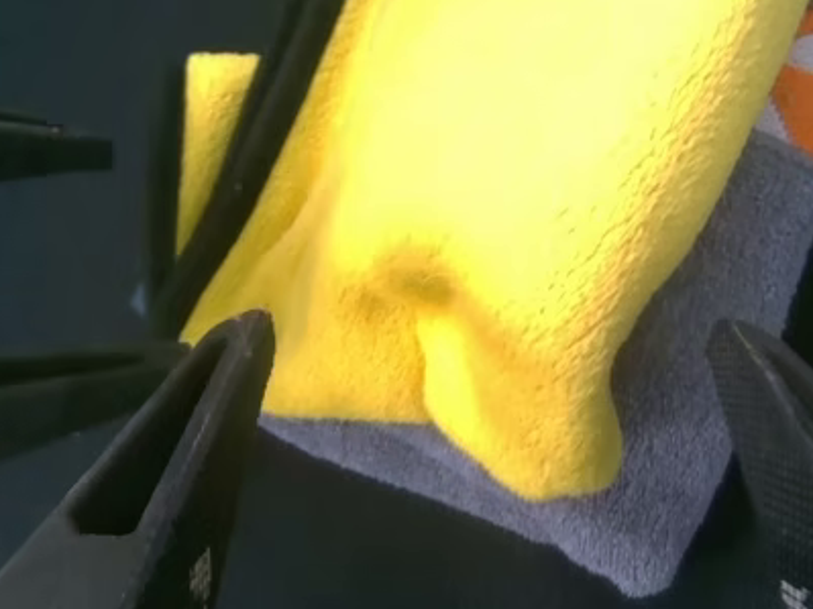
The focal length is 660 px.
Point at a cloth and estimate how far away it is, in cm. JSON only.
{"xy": [463, 245], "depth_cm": 14.0}
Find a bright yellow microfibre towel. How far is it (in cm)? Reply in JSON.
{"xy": [500, 176], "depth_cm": 13.8}
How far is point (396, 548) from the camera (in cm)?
23.2
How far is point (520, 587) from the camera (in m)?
0.21
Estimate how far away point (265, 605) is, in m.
0.25
